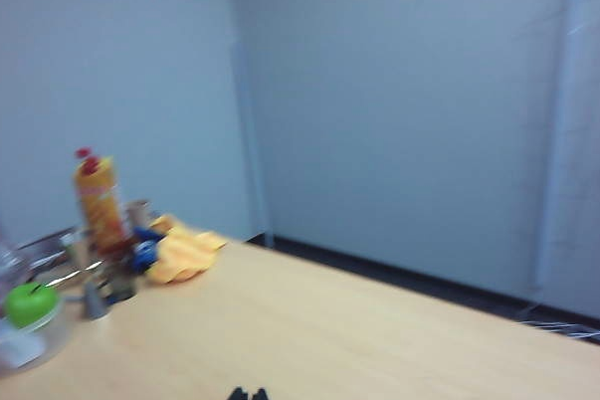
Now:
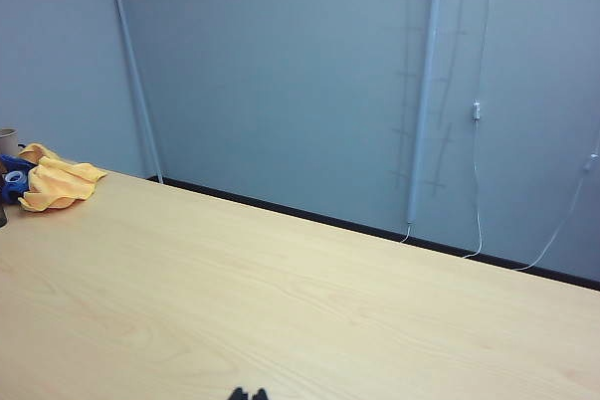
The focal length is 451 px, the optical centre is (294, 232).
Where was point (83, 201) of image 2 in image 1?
[204, 272]
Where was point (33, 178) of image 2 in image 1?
[161, 249]
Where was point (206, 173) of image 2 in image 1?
[312, 230]
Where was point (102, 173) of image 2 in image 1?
[222, 242]
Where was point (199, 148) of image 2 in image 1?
[306, 206]
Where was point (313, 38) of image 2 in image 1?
[425, 96]
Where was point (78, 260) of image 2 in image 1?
[198, 337]
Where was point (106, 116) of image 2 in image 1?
[222, 178]
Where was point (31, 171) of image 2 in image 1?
[159, 242]
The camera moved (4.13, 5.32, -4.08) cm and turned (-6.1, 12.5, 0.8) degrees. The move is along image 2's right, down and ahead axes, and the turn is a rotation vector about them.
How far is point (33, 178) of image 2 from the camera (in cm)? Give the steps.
In image 1: (161, 249)
Lens distortion: small
Corrected for the turn = (161, 249) rotated by (6.1, -12.5, -0.8) degrees = (44, 203)
Shift in y = 203 - 178 = 25 px
Pixels from centre = 203 - 232 = -29 px
Depth = (focal length * move down - pixels from centre * move ahead) / shift = (451 * 5.32 - (-29) * (-4.08)) / 25 = (2399.32 - 118.32) / 25 = 2281 / 25 = 91.2 cm
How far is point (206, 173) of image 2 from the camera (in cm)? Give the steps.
In image 1: (312, 230)
Lens distortion: small
Corrected for the turn = (312, 230) rotated by (6.1, -12.5, -0.8) degrees = (212, 182)
Shift in y = 182 - 173 = 9 px, too small to triangulate
Depth by eye ~ 281.2 cm
